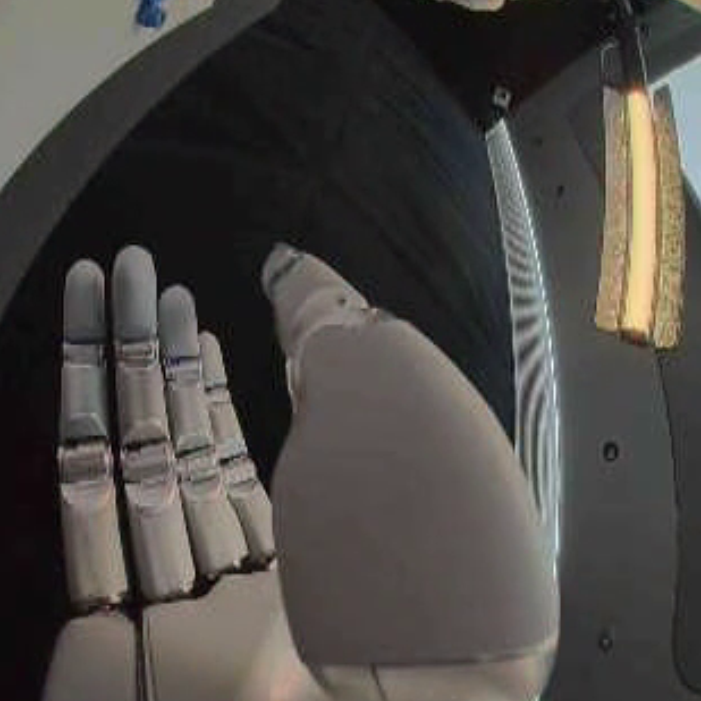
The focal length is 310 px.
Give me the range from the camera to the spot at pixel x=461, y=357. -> 42.9 in.
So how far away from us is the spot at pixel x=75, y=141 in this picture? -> Maybe 6.9 in.
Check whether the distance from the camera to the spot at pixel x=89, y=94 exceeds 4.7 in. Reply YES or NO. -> YES
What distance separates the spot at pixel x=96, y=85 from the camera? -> Estimated at 6.3 in.
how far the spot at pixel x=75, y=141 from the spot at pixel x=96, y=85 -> About 1.7 in, straight-line.
